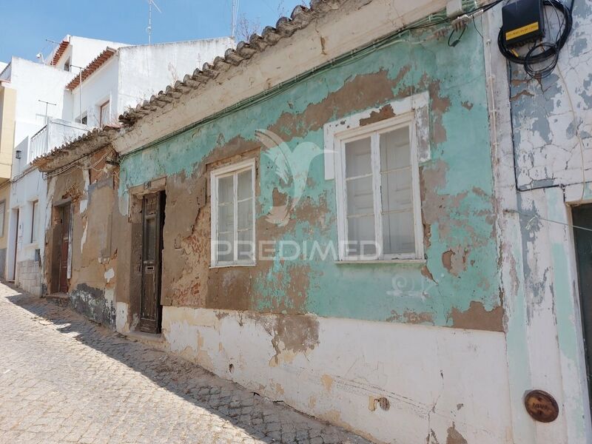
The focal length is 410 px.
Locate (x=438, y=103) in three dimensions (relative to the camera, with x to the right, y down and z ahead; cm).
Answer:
(122, -101, 356)

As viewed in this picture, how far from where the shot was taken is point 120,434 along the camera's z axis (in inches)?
152

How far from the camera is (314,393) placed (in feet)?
14.3

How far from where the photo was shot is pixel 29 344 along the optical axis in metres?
6.82

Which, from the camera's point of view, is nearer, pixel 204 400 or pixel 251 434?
pixel 251 434

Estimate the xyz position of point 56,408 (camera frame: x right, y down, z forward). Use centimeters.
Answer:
(-248, 193, 429)

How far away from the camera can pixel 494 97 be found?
10.7ft

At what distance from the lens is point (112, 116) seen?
12.6 metres

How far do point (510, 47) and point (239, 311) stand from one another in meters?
4.05

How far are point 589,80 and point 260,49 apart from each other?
3.30 meters

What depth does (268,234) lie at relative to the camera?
500 centimetres

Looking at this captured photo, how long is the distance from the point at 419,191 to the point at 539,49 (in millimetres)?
1367

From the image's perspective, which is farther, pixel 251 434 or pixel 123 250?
pixel 123 250

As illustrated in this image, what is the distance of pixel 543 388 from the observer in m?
2.89

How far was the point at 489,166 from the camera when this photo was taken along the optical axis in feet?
10.6

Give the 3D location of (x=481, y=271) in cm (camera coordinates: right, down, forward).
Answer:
(144, 38, 323)

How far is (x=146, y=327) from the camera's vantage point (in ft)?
24.6

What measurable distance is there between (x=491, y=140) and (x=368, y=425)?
2.74 m

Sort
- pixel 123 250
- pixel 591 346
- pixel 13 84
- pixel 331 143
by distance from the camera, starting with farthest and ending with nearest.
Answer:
pixel 13 84 → pixel 123 250 → pixel 331 143 → pixel 591 346

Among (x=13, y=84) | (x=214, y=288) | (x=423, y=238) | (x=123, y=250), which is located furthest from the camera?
(x=13, y=84)

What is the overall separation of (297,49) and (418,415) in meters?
3.87

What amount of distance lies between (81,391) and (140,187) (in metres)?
3.74

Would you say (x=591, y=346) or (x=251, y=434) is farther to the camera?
(x=251, y=434)
